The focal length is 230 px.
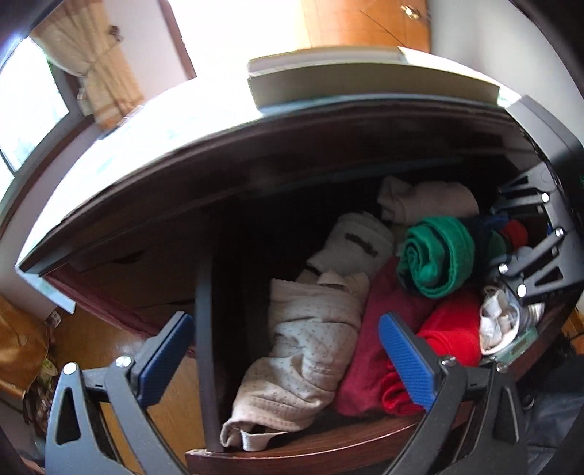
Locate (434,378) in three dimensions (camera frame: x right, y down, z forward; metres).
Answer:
(0.051, 0.044, 0.054)

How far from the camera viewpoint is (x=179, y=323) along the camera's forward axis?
0.303 feet

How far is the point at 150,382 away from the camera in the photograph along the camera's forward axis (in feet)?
0.191

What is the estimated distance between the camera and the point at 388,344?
3.71 inches

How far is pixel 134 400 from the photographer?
0.042 metres

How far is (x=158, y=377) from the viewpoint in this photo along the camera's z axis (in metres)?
0.064

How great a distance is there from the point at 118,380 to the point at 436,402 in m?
0.099

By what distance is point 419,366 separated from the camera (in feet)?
0.203

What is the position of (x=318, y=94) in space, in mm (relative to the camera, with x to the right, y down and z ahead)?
(29, -137, 160)

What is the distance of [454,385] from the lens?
4.5 centimetres

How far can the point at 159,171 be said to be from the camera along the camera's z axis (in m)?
0.153

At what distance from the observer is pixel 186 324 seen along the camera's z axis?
9.9cm

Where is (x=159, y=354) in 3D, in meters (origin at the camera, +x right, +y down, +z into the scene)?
(-0.049, 0.040, 0.069)
